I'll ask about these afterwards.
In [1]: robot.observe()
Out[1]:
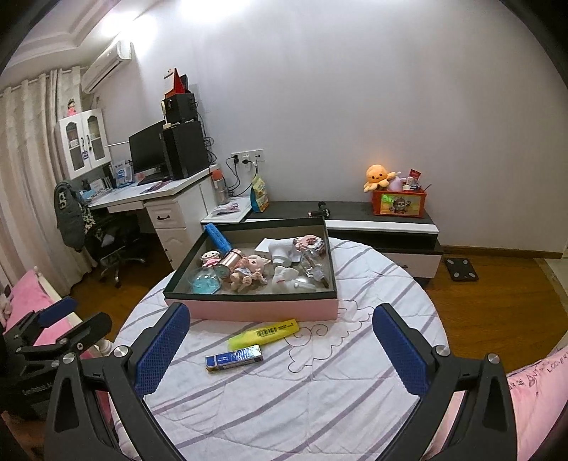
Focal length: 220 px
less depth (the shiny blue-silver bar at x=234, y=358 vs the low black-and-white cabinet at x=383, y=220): shiny blue-silver bar
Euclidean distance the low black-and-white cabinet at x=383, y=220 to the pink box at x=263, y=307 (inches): 42.4
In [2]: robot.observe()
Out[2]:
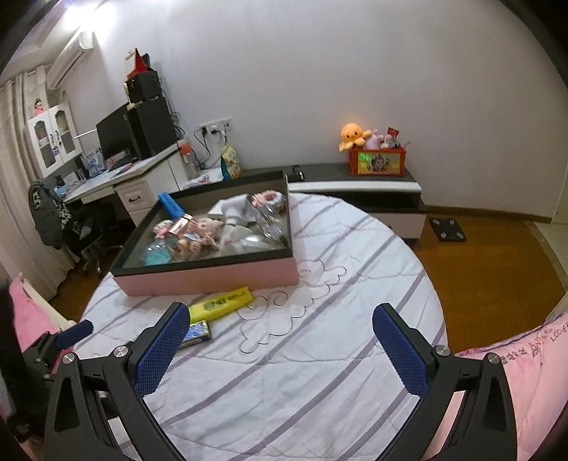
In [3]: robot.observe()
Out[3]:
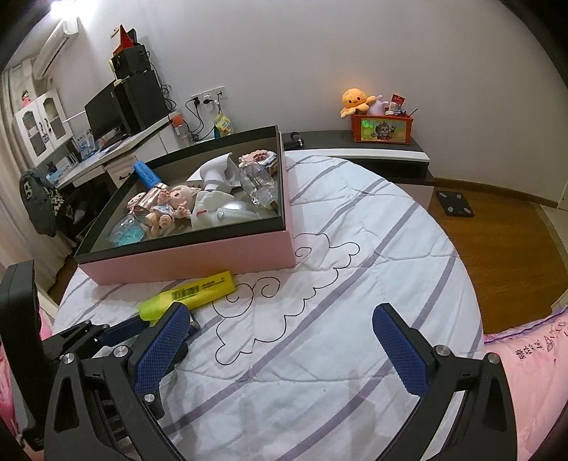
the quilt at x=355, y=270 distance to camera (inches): 7.1
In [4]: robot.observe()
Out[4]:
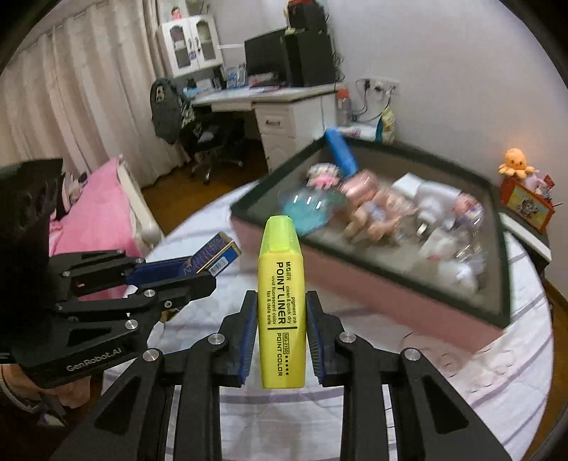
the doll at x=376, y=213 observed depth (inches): 7.9
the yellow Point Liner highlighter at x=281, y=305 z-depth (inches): 3.9
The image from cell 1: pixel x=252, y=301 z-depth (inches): 12.0
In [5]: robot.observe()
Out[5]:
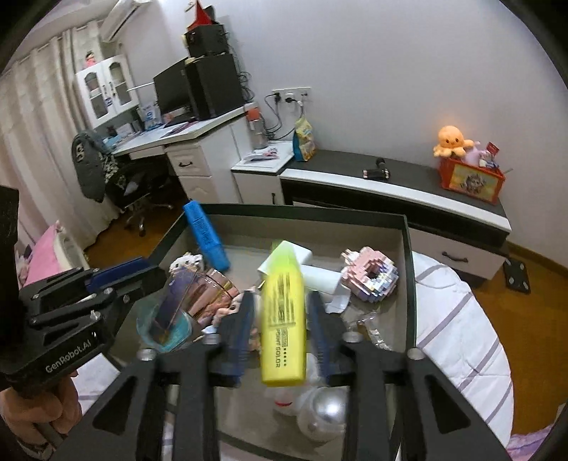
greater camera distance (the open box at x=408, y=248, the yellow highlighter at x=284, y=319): open box
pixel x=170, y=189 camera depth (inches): 76.9
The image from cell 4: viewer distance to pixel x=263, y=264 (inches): 4.4
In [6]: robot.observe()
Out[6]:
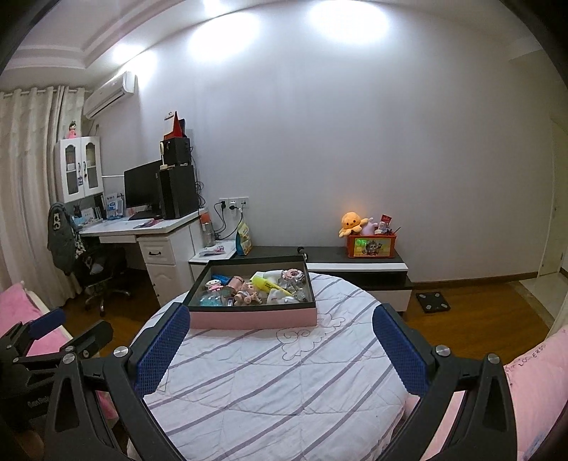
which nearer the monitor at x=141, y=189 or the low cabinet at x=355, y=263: low cabinet
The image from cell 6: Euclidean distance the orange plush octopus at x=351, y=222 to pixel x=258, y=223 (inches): 27.8
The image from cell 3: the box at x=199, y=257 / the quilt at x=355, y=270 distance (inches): 5.4
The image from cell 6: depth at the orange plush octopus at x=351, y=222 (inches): 54.3
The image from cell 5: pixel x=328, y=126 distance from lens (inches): 43.1
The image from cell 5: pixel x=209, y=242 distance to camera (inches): 10.3
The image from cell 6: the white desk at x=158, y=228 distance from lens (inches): 48.6
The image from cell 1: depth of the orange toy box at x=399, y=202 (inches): 44.6
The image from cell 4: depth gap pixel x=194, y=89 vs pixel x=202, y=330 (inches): 62.8
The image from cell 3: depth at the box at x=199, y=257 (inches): 7.4
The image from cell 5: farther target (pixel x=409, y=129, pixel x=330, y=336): pixel x=409, y=129
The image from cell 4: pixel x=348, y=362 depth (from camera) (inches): 2.7
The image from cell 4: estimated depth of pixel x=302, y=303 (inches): 4.0
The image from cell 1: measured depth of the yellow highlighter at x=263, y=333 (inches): 11.6
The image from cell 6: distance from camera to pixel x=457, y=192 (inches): 50.7
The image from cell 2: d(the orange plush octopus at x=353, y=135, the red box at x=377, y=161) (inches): 7.8
